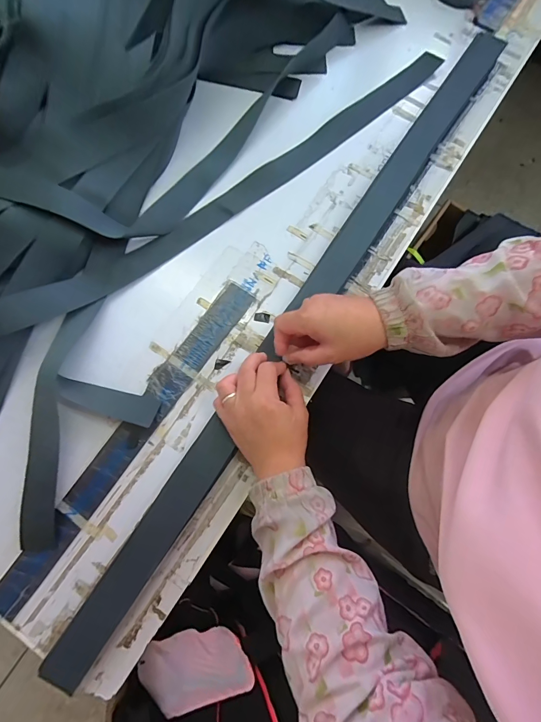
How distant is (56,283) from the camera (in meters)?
0.419

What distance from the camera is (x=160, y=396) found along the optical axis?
424 mm

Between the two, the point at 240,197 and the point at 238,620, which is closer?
the point at 240,197

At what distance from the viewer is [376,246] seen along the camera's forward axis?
478 millimetres

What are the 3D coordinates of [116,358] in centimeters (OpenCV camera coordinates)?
(-19.4, -0.3, 44.0)

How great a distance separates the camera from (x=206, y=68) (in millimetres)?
519

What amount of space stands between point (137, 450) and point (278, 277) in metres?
0.280

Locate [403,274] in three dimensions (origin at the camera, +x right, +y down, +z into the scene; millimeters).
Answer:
(133, -86, 348)

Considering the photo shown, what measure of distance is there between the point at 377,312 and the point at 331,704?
0.307 metres

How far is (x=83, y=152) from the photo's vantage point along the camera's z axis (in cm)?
43.0

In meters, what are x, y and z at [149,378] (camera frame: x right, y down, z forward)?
(-0.148, 0.022, 0.430)

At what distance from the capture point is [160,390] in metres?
0.426

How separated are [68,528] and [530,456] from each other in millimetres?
450

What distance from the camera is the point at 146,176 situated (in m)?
0.470

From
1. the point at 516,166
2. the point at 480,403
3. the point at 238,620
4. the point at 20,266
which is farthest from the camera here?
the point at 516,166

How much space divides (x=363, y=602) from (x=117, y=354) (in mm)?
374

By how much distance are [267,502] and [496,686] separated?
198mm

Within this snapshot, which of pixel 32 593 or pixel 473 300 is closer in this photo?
pixel 473 300

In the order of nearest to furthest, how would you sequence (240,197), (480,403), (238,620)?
(480,403) < (240,197) < (238,620)

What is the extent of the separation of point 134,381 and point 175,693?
53.2 centimetres

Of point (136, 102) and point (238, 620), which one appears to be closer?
point (136, 102)

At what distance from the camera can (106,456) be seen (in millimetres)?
412

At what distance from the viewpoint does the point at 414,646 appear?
0.299 m
